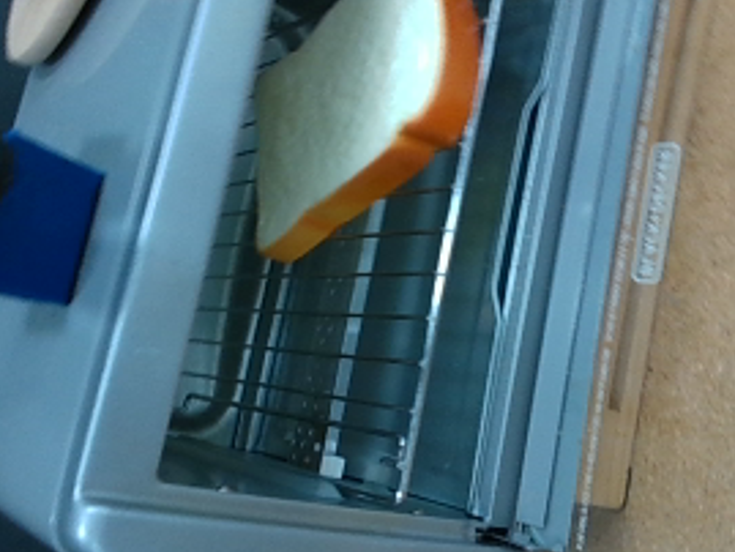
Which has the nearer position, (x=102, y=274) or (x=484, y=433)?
(x=102, y=274)

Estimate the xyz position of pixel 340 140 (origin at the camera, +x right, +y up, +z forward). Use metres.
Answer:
(-0.012, 0.059, 0.366)

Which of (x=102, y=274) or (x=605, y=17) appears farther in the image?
(x=605, y=17)

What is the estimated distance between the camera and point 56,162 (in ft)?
0.958

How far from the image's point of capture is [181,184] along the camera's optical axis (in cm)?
28.2

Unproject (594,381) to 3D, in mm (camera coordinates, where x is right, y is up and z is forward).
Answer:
(93, -43, 343)

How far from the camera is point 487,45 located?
0.344m

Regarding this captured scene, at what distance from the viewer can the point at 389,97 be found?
34.7 centimetres

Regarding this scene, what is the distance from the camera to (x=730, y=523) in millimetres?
349

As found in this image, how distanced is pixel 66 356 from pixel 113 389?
0.035 meters

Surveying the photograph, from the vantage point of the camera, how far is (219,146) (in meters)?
0.288

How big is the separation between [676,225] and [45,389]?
11.55 inches

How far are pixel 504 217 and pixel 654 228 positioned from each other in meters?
0.065

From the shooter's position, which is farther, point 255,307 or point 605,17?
point 255,307

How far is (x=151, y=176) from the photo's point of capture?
28.5cm

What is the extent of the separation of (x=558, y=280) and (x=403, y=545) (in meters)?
0.131

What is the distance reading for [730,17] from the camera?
0.417 meters

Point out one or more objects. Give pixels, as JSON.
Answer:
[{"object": "wire rack", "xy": [342, 359]}]
